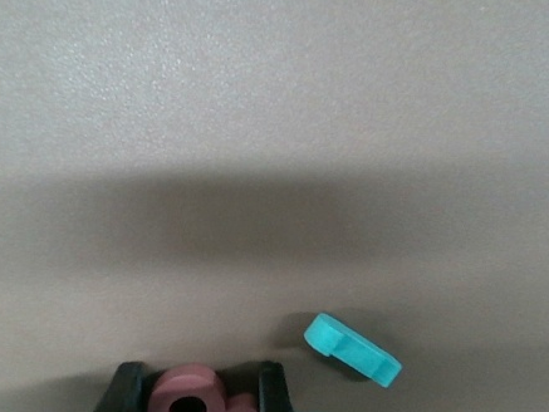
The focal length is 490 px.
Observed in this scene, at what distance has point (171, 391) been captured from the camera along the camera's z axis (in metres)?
0.147

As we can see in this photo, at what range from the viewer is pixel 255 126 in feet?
0.480

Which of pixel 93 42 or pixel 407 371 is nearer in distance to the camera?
pixel 93 42

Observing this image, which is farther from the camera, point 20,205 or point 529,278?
point 529,278

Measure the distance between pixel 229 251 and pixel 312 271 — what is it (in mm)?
27

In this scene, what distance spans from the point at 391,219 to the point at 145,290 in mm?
80

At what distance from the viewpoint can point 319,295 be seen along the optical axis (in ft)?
0.512

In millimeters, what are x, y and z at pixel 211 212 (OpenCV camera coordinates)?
(-19, 2, 148)

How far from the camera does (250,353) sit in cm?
15.6

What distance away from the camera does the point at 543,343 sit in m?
0.168

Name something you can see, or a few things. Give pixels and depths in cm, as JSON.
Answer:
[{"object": "teal letter", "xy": [353, 349], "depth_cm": 15.1}, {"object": "pink letter", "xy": [192, 411], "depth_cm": 15.4}]

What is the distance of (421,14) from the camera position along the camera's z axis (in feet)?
0.485

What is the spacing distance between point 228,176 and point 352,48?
53 millimetres

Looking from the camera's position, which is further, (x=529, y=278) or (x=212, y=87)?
(x=529, y=278)

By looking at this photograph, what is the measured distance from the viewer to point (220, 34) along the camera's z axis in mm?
142

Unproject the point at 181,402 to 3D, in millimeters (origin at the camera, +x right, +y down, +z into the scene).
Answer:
(-30, 63, 153)

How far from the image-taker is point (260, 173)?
0.148 meters

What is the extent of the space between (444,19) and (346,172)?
5.4cm
